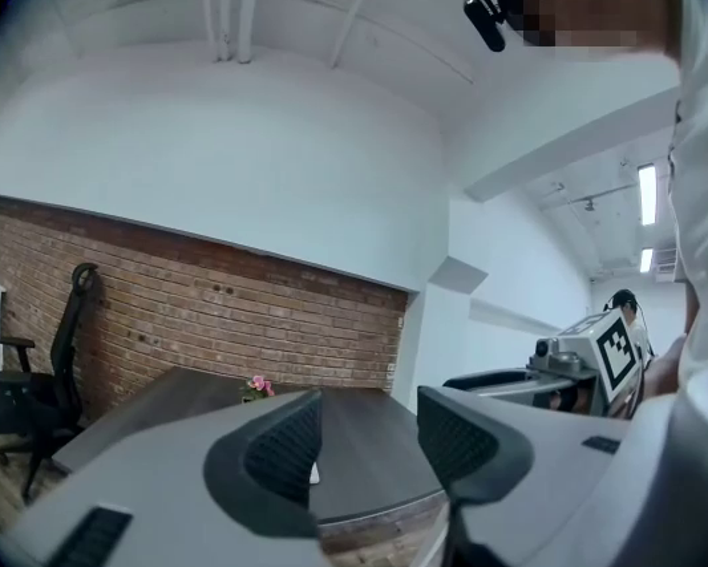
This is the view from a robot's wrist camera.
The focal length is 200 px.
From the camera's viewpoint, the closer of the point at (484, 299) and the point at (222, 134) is the point at (222, 134).
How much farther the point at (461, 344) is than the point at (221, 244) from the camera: twenty-three centimetres.
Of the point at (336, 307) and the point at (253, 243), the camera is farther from the point at (336, 307).
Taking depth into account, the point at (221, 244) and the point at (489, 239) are one hundred sixty-five centimetres apart.
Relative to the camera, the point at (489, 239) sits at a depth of one hundred eighteen centimetres.
